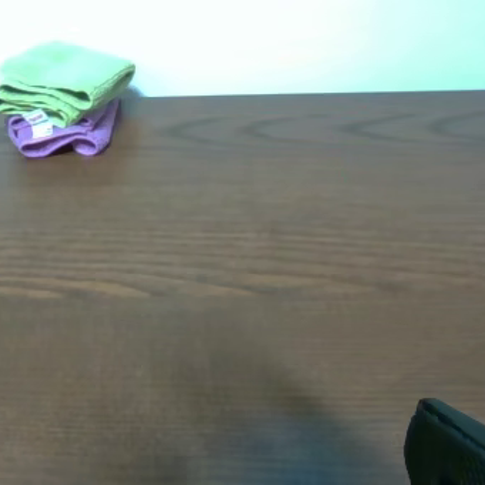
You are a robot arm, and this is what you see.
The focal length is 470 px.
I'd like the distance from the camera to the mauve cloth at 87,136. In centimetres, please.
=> 46.3
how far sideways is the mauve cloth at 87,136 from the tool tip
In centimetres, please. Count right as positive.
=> -10.4
